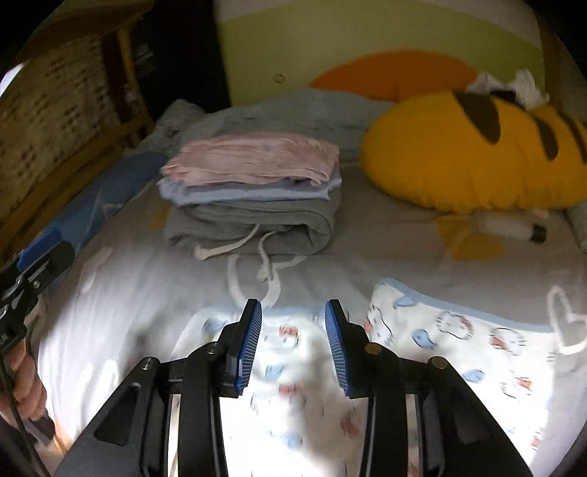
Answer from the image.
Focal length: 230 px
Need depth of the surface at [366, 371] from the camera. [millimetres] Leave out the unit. 66
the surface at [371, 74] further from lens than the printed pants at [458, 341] Yes.
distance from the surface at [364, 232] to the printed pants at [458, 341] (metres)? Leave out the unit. 0.20
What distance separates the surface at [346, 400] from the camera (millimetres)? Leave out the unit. 160
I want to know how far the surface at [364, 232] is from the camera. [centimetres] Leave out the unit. 32
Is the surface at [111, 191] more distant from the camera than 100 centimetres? No.
